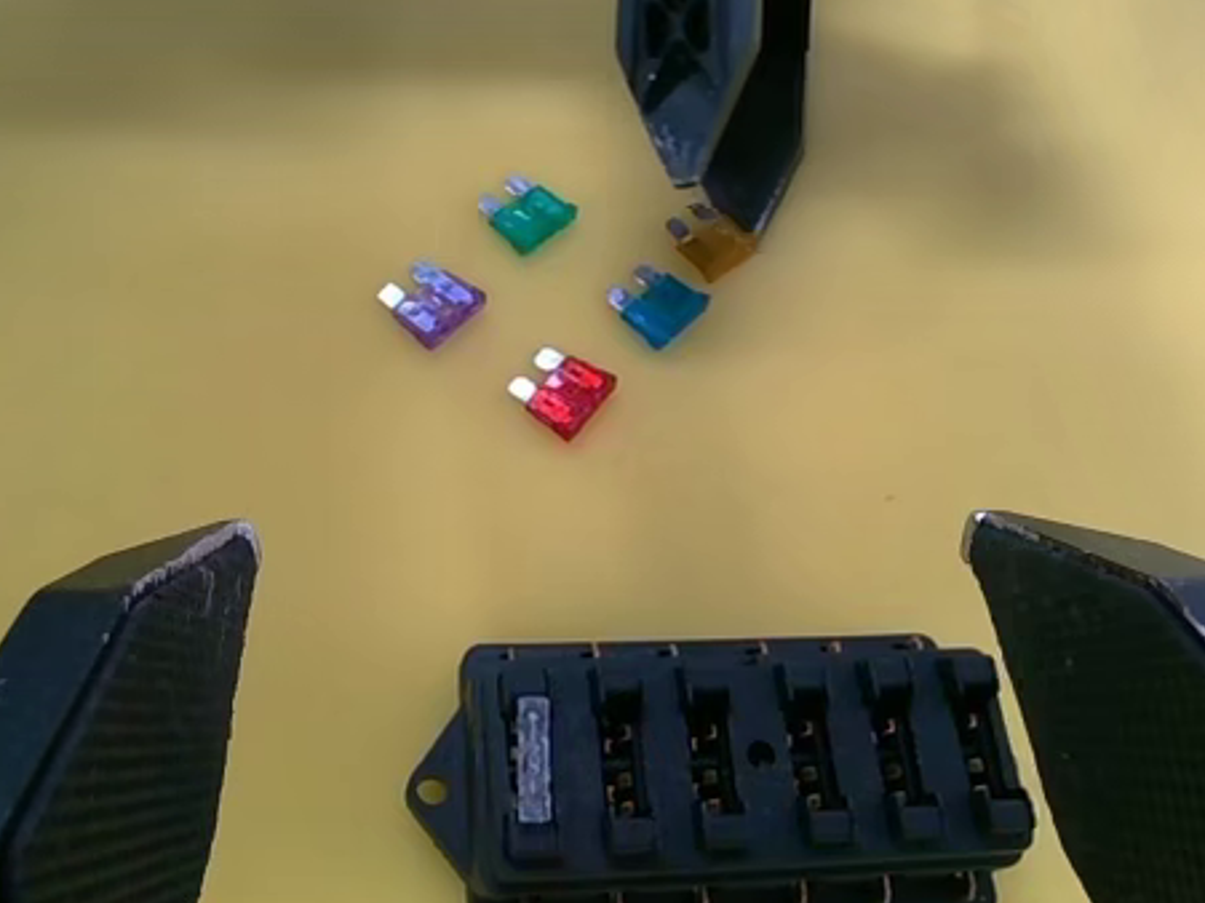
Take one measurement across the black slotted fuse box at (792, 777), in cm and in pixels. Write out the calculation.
Real span: about 10.0 cm
Endpoints: (409, 801), (1015, 764)
Span in pixels = sqrt((1015 - 409)^2 + (801 - 764)^2) = 607 px
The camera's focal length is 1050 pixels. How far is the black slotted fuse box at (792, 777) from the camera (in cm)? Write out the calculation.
Depth = focal length * real span / span in pixels = 1050 * 10.0 / 607 = 17.3 cm
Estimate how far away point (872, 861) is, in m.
0.163
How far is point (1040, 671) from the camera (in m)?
0.093
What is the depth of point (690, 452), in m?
0.217
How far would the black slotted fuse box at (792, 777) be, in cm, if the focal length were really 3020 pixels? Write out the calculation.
Depth = focal length * real span / span in pixels = 3020 * 10.0 / 607 = 49.8 cm
